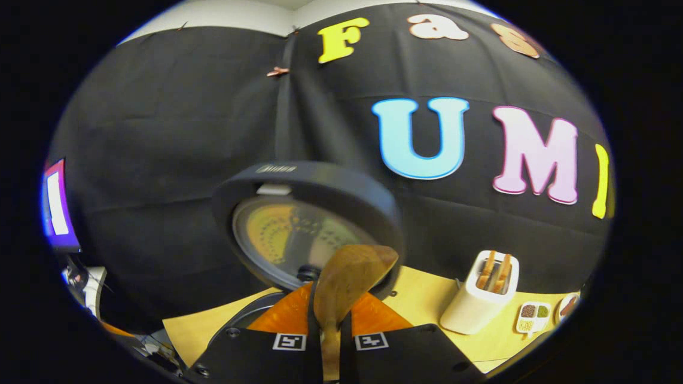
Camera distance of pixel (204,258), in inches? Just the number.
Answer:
32.2
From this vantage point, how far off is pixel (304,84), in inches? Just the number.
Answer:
28.3
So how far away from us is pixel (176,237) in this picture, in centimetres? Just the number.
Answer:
67.8
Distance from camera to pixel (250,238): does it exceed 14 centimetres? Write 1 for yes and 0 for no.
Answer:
1
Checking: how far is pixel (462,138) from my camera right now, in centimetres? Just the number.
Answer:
52.0
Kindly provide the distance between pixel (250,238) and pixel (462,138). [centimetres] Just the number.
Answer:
65.6
